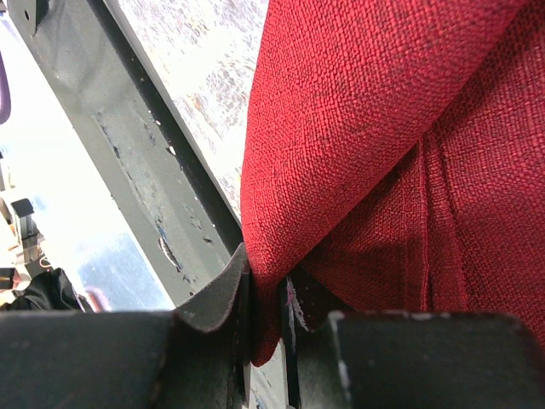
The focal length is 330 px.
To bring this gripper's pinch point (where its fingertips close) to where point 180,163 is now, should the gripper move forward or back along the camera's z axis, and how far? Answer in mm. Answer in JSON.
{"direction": "forward", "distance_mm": 38}

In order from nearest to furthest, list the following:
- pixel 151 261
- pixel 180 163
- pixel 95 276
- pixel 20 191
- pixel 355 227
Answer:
1. pixel 355 227
2. pixel 180 163
3. pixel 151 261
4. pixel 95 276
5. pixel 20 191

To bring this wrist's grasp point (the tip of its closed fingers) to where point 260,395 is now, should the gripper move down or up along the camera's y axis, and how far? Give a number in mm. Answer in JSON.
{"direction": "down", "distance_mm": 114}

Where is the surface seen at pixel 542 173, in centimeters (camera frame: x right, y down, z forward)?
(6.7, -0.8, 8.2)

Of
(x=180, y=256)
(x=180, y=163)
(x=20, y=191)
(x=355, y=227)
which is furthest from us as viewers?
(x=20, y=191)

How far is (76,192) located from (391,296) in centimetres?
33.5

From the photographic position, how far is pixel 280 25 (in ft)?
0.290

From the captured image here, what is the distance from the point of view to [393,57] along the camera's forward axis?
74mm

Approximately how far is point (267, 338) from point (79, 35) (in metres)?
0.212

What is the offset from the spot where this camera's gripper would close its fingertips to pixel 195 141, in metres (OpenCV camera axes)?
(-0.036, -0.053, 0.020)

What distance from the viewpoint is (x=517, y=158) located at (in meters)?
0.084

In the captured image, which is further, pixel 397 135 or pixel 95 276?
pixel 95 276

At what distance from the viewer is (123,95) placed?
0.198 meters

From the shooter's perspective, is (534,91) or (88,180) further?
(88,180)

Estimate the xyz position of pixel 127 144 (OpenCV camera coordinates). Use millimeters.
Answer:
(-95, -40, 219)

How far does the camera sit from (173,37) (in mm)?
148

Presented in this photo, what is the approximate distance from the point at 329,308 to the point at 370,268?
0.049m

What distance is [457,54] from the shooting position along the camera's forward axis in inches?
2.87

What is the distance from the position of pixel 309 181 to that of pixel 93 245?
1.208ft

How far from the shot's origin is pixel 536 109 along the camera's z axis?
79 mm

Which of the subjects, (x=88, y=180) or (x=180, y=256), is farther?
(x=88, y=180)

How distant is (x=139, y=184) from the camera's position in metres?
0.229

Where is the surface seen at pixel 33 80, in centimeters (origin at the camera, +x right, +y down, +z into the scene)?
(-21.2, -11.2, 29.4)

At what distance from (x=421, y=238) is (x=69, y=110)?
0.273m

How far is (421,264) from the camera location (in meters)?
0.111

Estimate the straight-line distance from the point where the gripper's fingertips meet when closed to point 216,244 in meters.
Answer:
0.054

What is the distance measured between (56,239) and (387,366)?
0.610 meters
